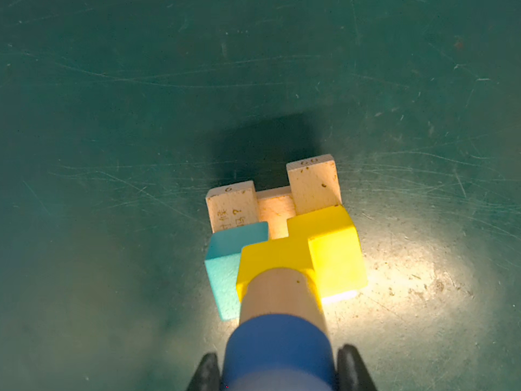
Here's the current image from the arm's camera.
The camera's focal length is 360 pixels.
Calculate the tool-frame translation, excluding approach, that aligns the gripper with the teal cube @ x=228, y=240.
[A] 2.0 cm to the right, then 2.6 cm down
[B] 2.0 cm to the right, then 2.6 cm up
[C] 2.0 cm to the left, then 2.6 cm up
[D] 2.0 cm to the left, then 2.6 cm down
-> D
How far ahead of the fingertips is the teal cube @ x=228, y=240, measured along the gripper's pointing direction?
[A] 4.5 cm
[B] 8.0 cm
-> B
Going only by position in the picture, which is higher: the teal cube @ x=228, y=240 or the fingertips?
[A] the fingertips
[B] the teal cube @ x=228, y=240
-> B
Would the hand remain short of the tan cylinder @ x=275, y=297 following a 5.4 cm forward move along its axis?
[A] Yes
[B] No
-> B
